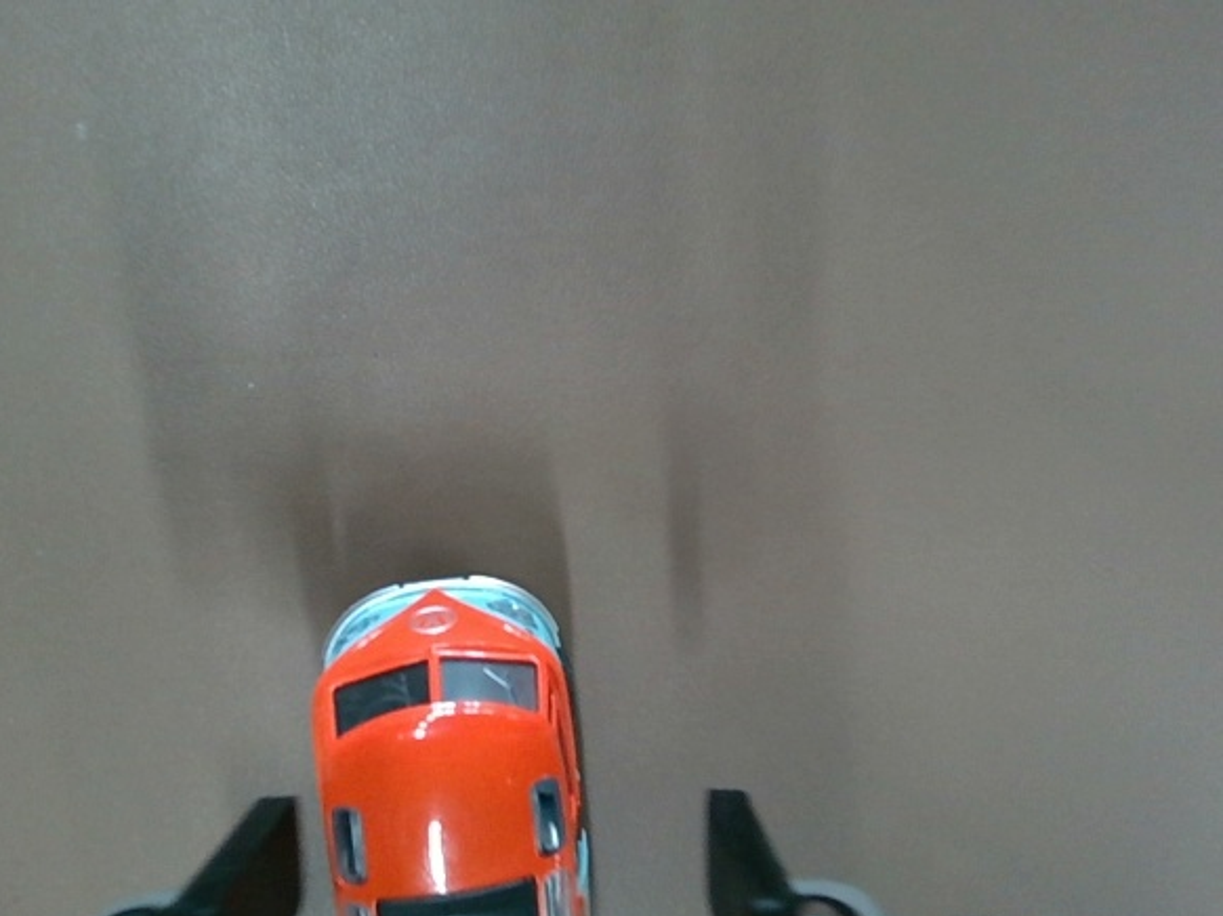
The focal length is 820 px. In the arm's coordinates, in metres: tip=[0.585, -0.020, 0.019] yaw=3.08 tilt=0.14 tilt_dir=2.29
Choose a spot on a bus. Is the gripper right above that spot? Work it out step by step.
Bus: at (446, 818)
Where the gripper would land: (506, 821)
Gap right in the image ≈ -0.010 m
Gap up in the image ≈ 0.017 m
Image right, in the arm's axes = (cos(yaw), sin(yaw)) = (cos(3.08), sin(3.08)) = (-0.998, 0.062)
Image up, in the arm's axes = (-sin(yaw), cos(yaw)) = (-0.062, -0.998)
Move = gap right × image right + gap up × image up = -0.010 × (-0.998, 0.062) + 0.017 × (-0.062, -0.998) = (0.009, -0.018) m
New position = tip + move = (0.585, -0.020) + (0.009, -0.018) = (0.594, -0.038) m
Distance to move = √(0.009² + (-0.018)²) = 0.02012 m
Lined up (within 0.02 m)? 0.02012 ≥ 0.02, so no
